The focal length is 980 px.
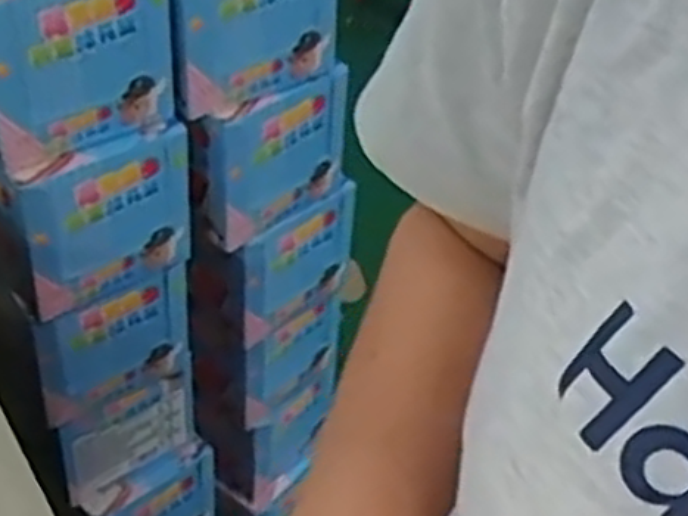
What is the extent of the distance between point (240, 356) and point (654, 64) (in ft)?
2.760

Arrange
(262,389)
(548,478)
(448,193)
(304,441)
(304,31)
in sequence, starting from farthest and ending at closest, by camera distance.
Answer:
(304,441), (262,389), (304,31), (448,193), (548,478)

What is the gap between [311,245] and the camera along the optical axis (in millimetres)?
952

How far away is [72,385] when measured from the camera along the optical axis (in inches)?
32.90

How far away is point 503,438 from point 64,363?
25.35 inches

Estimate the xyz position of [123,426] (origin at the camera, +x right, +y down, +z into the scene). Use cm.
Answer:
(-21.3, 16.2, 92.7)

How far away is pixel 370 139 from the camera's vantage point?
36.6 cm

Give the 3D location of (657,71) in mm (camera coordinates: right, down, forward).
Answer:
(65, -39, 213)

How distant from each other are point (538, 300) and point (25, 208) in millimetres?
552

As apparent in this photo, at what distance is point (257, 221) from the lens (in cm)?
86.5

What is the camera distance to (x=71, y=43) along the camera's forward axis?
26.57 inches

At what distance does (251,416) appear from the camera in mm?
1043

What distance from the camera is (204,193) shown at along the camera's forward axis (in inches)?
33.36

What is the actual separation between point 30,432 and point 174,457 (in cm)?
14.8

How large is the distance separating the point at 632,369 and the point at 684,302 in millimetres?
17

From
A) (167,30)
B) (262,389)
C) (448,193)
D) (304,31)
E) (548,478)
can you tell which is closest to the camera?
(548,478)

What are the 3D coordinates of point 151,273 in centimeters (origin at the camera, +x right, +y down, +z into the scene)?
(-16.5, 1.3, 82.2)

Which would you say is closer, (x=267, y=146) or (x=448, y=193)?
(x=448, y=193)

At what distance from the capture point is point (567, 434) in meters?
0.211

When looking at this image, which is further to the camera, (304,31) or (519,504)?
(304,31)

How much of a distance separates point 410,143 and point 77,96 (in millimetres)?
420

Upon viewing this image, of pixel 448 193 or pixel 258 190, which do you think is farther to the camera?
pixel 258 190

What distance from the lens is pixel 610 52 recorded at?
0.722 feet
